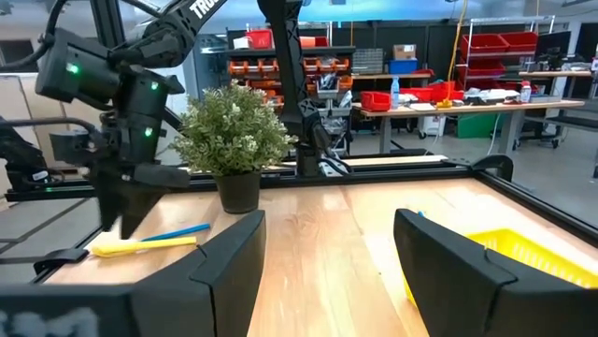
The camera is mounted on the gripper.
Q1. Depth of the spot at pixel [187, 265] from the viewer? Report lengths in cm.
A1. 6.5

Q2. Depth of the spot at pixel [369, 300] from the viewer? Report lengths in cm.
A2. 32.6

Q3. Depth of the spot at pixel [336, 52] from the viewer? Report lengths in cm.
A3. 232.0

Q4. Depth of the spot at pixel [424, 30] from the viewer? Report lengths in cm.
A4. 398.9

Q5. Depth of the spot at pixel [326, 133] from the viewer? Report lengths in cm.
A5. 64.6

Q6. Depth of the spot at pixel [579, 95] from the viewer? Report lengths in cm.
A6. 326.6

